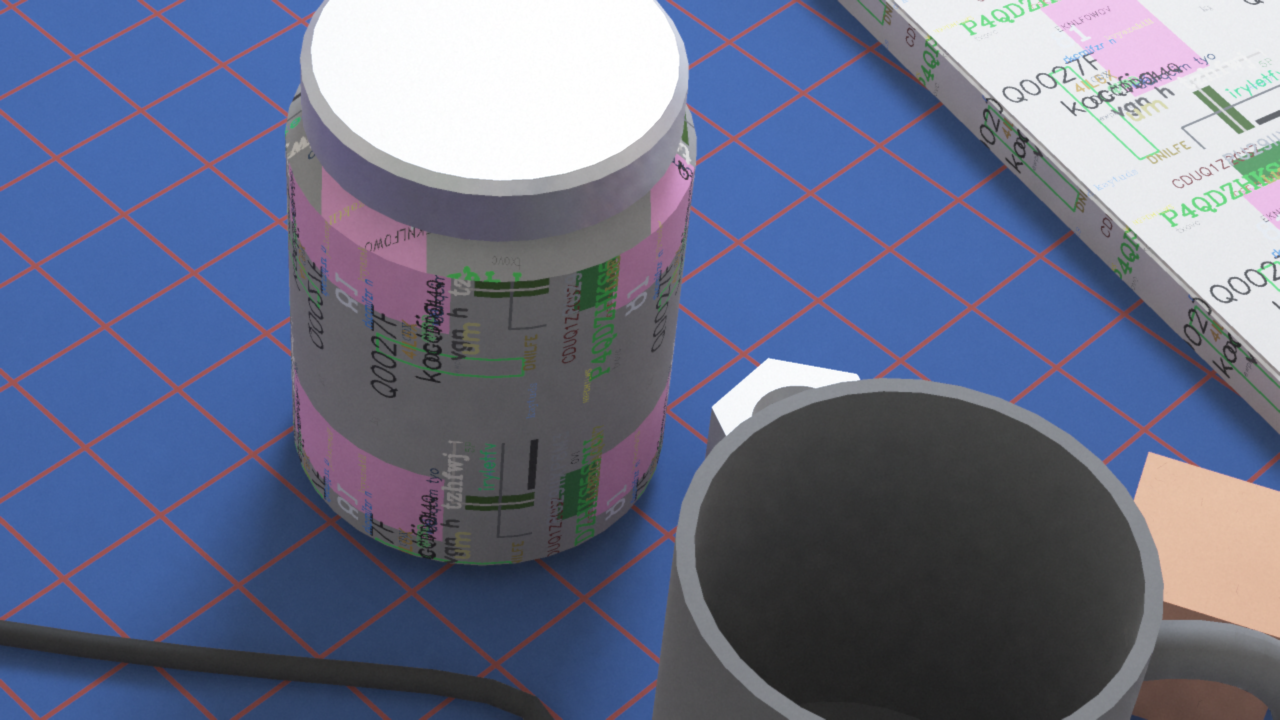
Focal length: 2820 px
<question>How far does the camera sit from the jar at pixel 486,266?</question>
<answer>49.4cm</answer>
<question>Kindly provide the distance between the spot at 695,251 and the spot at 1163,353.</question>
<answer>10.5cm</answer>
<question>Estimate depth: the spot at 288,74.</question>
<answer>65.5cm</answer>
<question>What's the camera's distance to the spot at 796,621?</question>
<answer>51.7cm</answer>
<question>At what distance from the camera does the spot at 1163,353 appear?</question>
<answer>61.4cm</answer>
<question>Next, the distance between the spot at 288,74 and the jar at pixel 486,266.</question>
<answer>17.7cm</answer>
<question>Is the spot at 1023,432 set back farther from the camera than the spot at 1179,110? (Y/N)</question>
<answer>N</answer>
<question>How much distance separates the camera from the spot at 941,493?</question>
<answer>49.1cm</answer>
